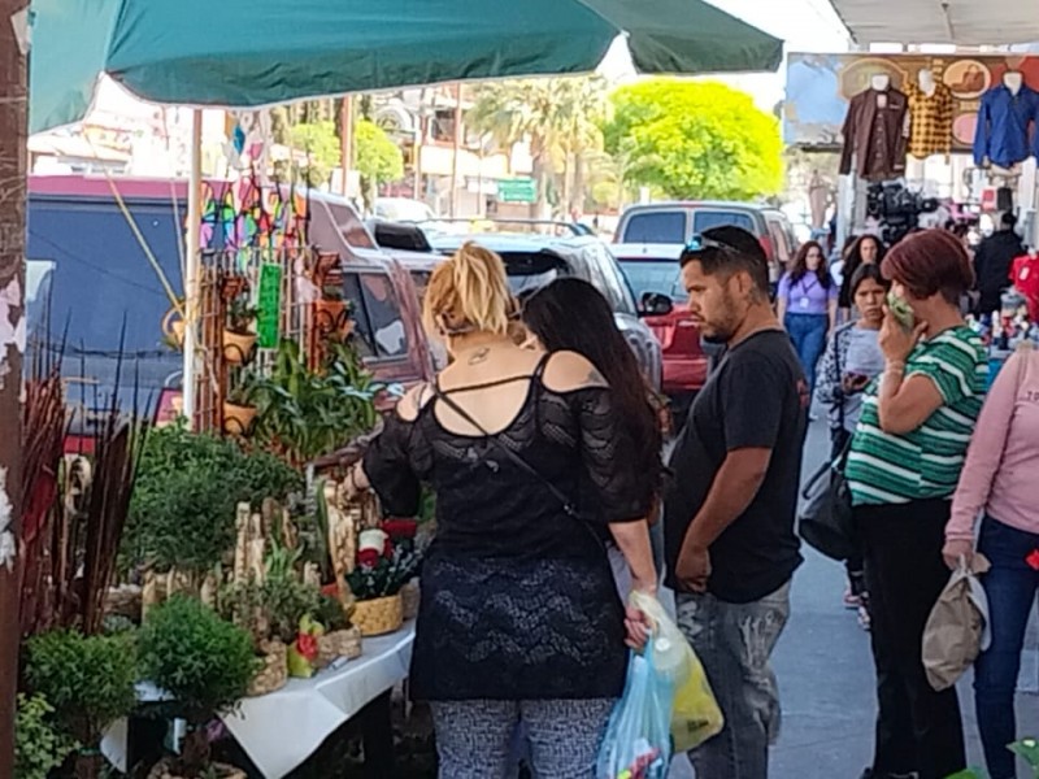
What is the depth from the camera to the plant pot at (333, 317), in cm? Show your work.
Edge pixels: (313, 314), (349, 314)
Real size across the line of sight ≈ 12.3 cm
Size in pixels = 349 - 313 = 36 px
Focal length ≈ 1650 px
Depth = focal length × real size / size in pixels = 1650 × 12.3 / 36 = 563.8 cm
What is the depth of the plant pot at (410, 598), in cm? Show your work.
Edge pixels: (410, 579), (414, 618)
Real size across the line of sight ≈ 10.5 cm
Size in pixels = √((414 - 410)² + (618 - 579)²) = 39 px
Depth = focal length × real size / size in pixels = 1650 × 10.5 / 39 = 444.2 cm
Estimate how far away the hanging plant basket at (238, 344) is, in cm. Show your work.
Edge pixels: (233, 330), (233, 364)
Real size across the line of sight ≈ 10.7 cm
Size in pixels = 364 - 330 = 34 px
Depth = focal length × real size / size in pixels = 1650 × 10.7 / 34 = 519.3 cm
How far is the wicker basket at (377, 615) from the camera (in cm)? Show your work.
Edge pixels: (350, 621), (403, 612)
Real size across the line of sight ≈ 14.0 cm
Size in pixels = √((403 - 350)² + (621 - 612)²) = 54 px
Depth = focal length × real size / size in pixels = 1650 × 14.0 / 54 = 427.8 cm
